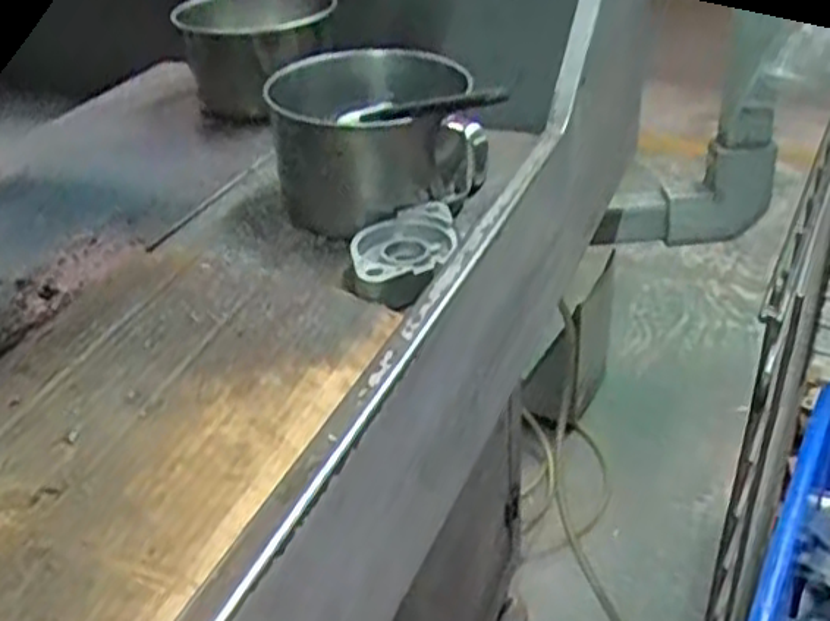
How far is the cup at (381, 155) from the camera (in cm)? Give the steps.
Edge pixels: (263, 87), (474, 87)
Physical size ≈ 13.8 cm
Apparent size = 474 − 263 = 211 px
Focal length ≈ 880 px
Depth = focal length × physical size / apparent size = 880 × 13.8 / 211 = 57.6 cm
